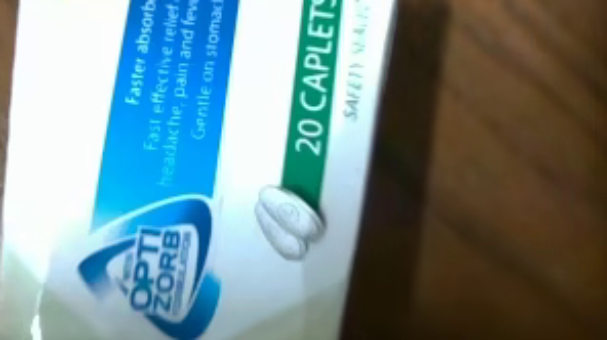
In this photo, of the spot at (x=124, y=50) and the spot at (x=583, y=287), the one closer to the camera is the spot at (x=124, y=50).
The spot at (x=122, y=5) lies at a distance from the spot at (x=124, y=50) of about 6 millimeters.
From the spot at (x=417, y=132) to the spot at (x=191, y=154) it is 49 millimeters.
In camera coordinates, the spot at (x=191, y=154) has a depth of 83 millimeters.
